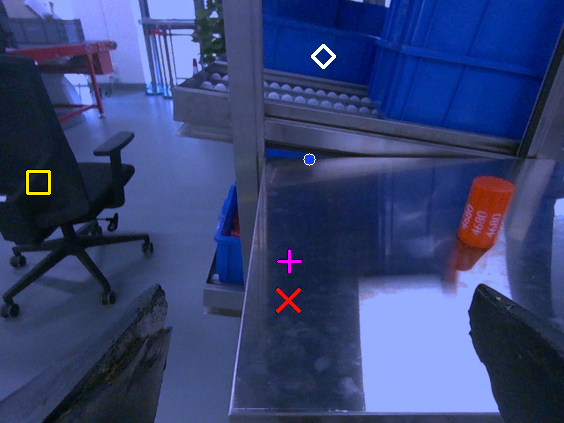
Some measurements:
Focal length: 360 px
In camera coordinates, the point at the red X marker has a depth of 14.6 inches.
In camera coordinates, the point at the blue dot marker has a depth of 28.7 inches.
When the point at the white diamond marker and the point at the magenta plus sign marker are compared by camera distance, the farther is the point at the white diamond marker.
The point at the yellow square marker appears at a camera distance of 48.1 inches.
